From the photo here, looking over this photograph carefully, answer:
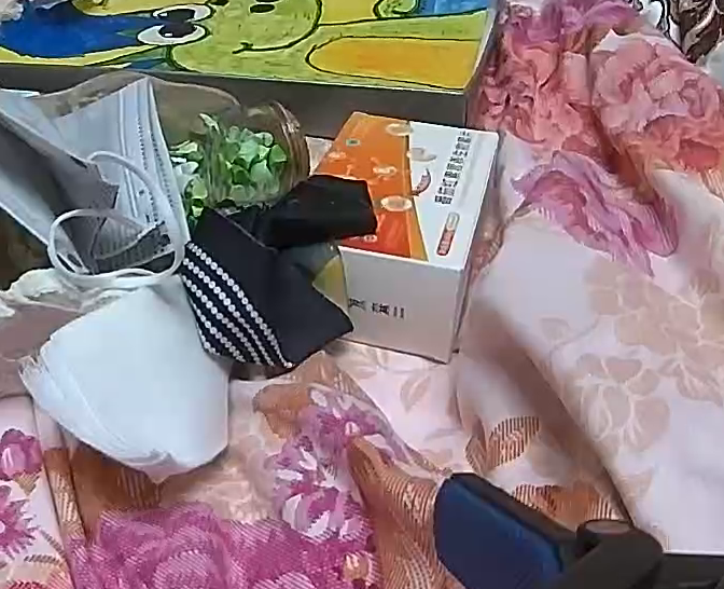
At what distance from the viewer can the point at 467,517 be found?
121 mm

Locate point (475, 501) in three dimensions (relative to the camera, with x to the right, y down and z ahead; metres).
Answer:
(0.018, 0.031, 0.119)

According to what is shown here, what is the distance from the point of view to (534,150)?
0.423 meters

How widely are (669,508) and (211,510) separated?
144 mm

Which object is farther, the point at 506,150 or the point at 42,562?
the point at 506,150

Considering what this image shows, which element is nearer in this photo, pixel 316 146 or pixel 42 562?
pixel 42 562

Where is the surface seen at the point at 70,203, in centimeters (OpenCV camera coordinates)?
(-9.7, -3.1, 25.6)

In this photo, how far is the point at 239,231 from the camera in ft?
0.898

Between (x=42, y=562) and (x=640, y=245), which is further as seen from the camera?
(x=640, y=245)

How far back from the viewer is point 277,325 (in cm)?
27.9

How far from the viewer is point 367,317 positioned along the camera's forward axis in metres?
0.312

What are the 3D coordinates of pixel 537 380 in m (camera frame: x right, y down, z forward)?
(0.057, 0.027, 0.254)

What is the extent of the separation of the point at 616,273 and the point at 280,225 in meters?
0.124

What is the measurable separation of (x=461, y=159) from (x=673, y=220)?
0.102m

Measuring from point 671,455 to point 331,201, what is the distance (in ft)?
0.538

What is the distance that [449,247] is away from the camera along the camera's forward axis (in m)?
0.303

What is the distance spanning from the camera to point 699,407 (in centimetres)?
21.6

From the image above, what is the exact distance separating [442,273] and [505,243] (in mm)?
26

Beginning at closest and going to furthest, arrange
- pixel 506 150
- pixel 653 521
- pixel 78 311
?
pixel 653 521 < pixel 78 311 < pixel 506 150

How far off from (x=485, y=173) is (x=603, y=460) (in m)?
0.171

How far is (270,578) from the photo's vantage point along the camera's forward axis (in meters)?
0.235

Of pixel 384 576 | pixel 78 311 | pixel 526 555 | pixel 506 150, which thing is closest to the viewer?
pixel 526 555

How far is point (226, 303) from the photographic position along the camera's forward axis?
270 mm
